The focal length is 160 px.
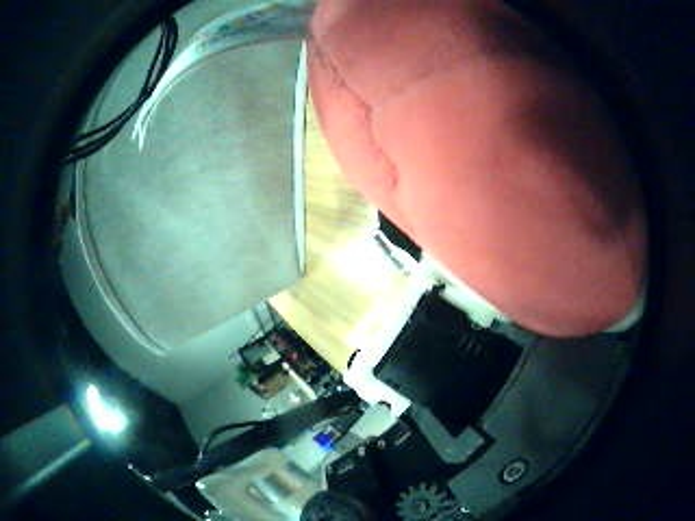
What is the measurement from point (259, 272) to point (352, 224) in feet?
0.283

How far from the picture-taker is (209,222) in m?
0.082

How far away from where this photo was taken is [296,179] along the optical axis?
117 millimetres

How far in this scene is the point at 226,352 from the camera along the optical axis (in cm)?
269.6

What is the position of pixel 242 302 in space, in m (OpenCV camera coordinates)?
(-0.088, 0.040, 0.124)

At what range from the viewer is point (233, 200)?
8.9cm

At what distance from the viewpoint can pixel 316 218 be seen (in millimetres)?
127

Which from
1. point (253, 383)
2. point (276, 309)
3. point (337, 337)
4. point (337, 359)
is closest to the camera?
point (337, 337)

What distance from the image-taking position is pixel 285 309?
0.276m

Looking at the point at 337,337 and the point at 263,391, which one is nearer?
the point at 337,337

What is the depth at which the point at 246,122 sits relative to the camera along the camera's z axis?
0.071 meters

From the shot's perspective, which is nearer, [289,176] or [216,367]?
[289,176]

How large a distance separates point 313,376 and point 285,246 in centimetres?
294.3

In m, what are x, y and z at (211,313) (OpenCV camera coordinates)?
(-0.105, 0.045, 0.102)

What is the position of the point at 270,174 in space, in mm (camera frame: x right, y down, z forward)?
(-52, -56, 101)

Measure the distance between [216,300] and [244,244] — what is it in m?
0.050

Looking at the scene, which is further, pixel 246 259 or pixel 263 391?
pixel 263 391

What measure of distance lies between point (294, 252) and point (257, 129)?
10.4 centimetres

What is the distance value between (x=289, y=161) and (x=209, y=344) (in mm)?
3854

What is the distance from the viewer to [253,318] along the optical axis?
3311 mm

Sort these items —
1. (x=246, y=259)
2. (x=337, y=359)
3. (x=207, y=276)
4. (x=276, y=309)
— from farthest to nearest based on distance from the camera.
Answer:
(x=276, y=309) > (x=337, y=359) > (x=246, y=259) > (x=207, y=276)

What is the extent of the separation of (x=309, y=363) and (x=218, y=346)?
2.128 m

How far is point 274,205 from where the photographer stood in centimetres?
11.4
